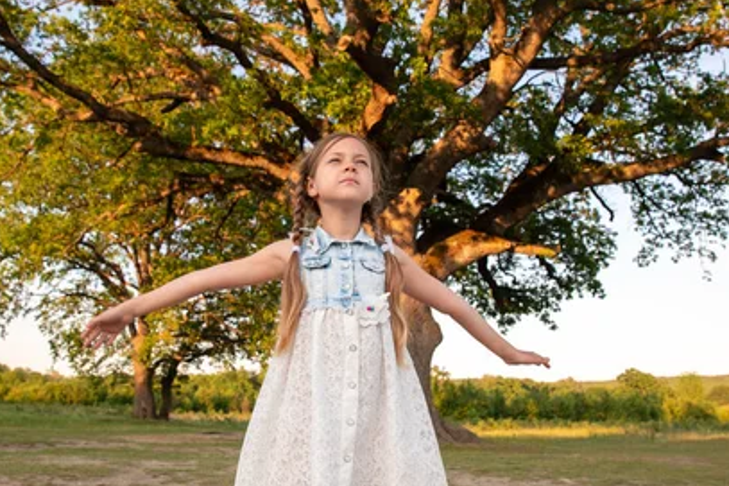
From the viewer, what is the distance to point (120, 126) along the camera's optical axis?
16.2 m

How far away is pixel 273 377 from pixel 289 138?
14.5 m

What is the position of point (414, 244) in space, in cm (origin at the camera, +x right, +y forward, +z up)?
(94, 1696, -3)

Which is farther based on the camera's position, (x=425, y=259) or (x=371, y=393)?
(x=425, y=259)

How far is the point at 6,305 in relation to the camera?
2914 centimetres

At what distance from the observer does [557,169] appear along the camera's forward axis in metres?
17.6

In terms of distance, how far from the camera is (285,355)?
3.61 metres

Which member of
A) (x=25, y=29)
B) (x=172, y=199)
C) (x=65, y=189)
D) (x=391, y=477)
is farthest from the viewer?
(x=65, y=189)

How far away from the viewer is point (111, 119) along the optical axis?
15.8 m

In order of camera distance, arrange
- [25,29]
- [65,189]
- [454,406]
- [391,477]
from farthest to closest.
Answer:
1. [454,406]
2. [65,189]
3. [25,29]
4. [391,477]

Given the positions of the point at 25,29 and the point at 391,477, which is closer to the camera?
the point at 391,477

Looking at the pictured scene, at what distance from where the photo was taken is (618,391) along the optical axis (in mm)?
37663

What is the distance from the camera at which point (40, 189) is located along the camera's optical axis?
25012 mm

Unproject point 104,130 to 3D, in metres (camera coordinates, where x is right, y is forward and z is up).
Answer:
(-4.97, 17.22, 2.16)

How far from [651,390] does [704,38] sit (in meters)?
25.2

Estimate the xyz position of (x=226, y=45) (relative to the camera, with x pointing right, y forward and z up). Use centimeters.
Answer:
(-240, 1566, 343)

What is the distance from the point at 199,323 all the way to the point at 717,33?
18.2 metres

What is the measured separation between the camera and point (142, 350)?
25.9m

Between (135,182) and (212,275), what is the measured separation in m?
16.6

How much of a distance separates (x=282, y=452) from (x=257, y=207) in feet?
54.1

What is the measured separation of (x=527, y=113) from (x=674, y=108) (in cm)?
273

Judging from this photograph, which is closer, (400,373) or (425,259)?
(400,373)

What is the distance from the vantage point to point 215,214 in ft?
67.7
